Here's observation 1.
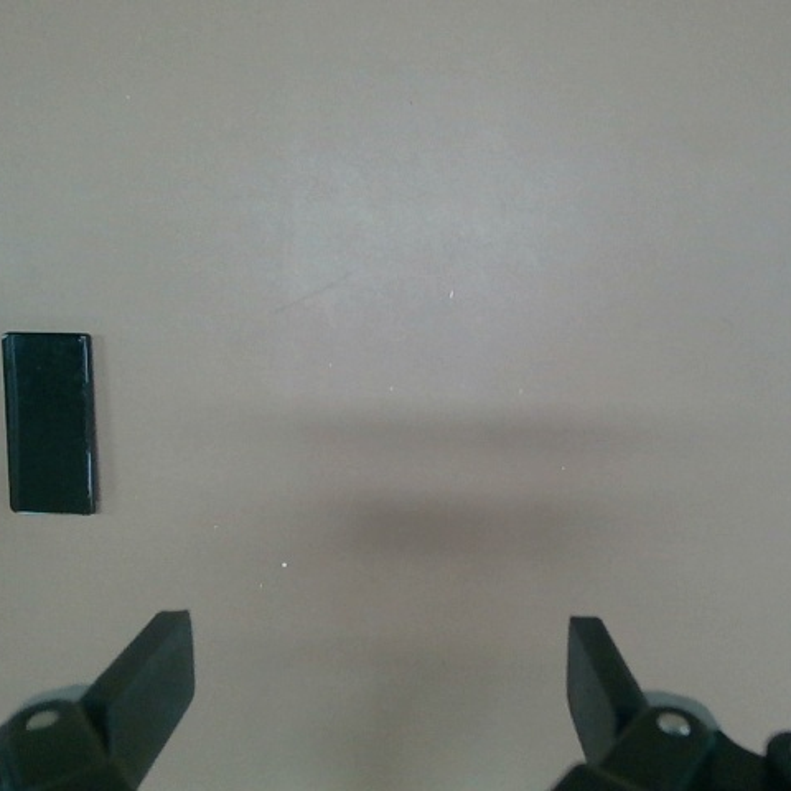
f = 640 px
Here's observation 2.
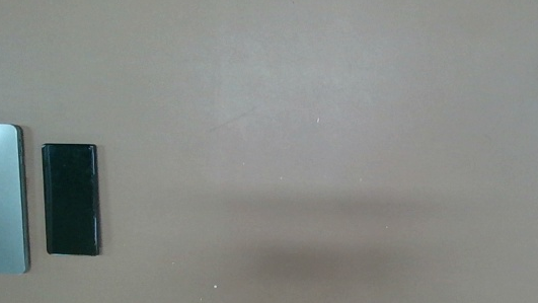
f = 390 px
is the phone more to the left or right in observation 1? left
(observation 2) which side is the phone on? left
